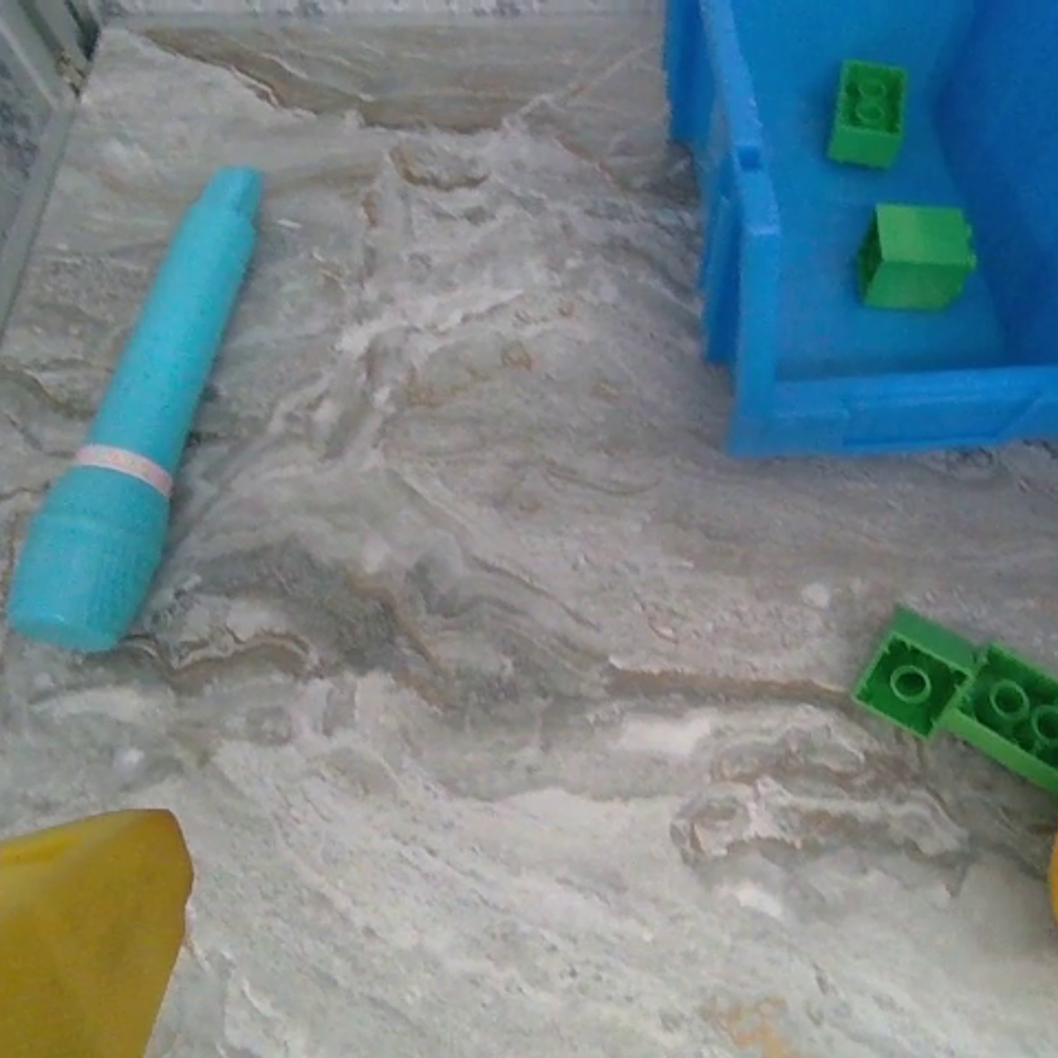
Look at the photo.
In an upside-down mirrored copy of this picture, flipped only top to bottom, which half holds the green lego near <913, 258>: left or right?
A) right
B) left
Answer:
A) right
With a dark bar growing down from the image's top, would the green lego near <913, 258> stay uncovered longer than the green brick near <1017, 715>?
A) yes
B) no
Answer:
B) no
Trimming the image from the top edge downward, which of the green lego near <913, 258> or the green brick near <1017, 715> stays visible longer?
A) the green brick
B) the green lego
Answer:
A) the green brick
